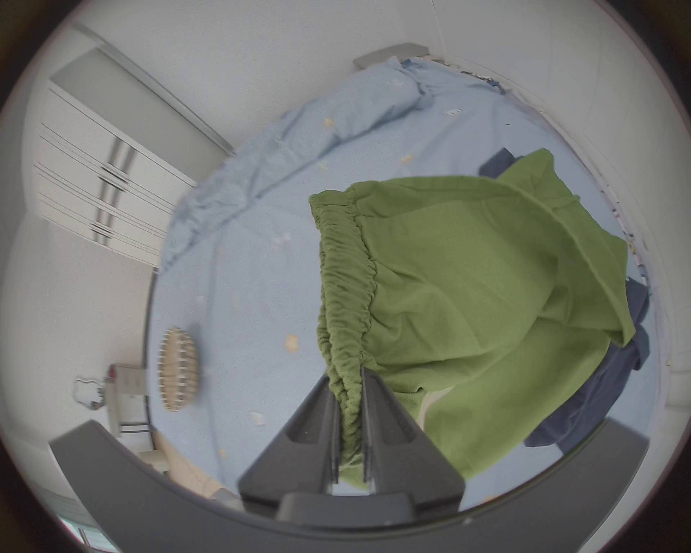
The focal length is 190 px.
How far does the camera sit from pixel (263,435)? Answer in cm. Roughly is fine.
Its depth is about 31 centimetres.

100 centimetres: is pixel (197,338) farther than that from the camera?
nope

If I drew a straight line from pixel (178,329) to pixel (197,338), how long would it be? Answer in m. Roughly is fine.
roughly 0.07 metres

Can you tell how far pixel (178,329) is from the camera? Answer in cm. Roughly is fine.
Pixel (178,329) sits about 45 centimetres away.

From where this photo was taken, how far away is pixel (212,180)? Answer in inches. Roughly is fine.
Pixel (212,180) sits about 30 inches away.

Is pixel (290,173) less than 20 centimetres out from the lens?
nope

